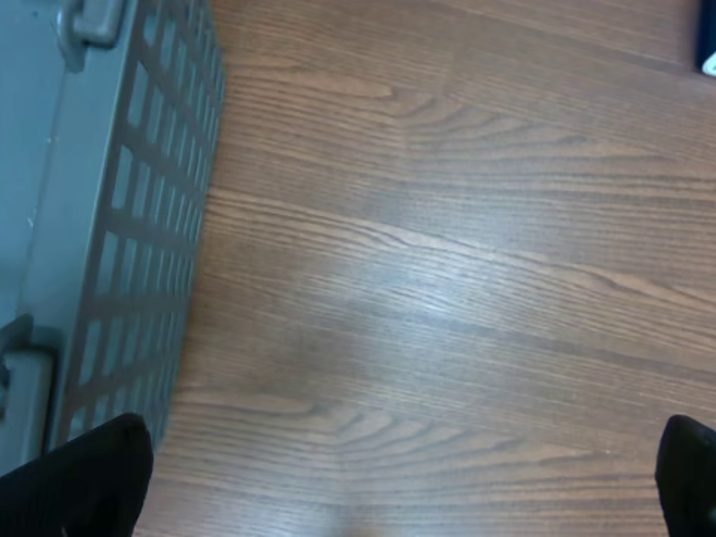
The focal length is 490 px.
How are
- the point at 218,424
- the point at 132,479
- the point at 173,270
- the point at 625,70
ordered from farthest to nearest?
the point at 625,70 → the point at 218,424 → the point at 173,270 → the point at 132,479

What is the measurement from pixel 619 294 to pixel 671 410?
0.118 metres

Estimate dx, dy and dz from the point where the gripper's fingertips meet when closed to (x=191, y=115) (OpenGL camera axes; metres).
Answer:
(-0.106, 0.126, -0.204)

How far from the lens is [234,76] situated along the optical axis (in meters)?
0.429

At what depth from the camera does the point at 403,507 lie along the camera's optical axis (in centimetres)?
41.0

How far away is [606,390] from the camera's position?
0.420 meters

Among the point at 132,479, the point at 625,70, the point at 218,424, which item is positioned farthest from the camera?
the point at 625,70

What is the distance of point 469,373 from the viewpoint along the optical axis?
1.371ft

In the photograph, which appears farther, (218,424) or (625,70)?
(625,70)

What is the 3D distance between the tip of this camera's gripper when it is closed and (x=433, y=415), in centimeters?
33.9

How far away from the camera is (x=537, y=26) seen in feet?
1.444

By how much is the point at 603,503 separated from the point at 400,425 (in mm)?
198

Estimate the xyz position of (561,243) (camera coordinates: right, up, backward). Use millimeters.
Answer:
(186, 22, -427)

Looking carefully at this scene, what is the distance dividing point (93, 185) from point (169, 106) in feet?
0.299

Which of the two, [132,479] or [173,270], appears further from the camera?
[173,270]

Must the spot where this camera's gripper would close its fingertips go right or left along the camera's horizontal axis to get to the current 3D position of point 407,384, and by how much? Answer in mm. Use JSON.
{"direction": "right", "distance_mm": 37}

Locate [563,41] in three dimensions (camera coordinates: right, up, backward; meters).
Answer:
(0.193, 0.214, -0.440)

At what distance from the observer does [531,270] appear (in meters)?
0.425

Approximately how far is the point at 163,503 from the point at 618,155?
50.1 centimetres

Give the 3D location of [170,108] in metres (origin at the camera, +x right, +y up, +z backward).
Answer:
(-0.092, 0.080, -0.248)

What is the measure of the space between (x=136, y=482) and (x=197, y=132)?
0.895ft

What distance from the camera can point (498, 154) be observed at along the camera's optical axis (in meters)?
0.431

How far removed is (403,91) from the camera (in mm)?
432

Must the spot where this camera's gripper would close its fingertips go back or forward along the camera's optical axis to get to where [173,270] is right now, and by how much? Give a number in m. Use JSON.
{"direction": "forward", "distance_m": 0.226}

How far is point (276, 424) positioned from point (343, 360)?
0.077 metres

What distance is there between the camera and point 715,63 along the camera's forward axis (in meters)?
0.424

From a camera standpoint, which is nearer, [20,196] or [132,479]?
[132,479]
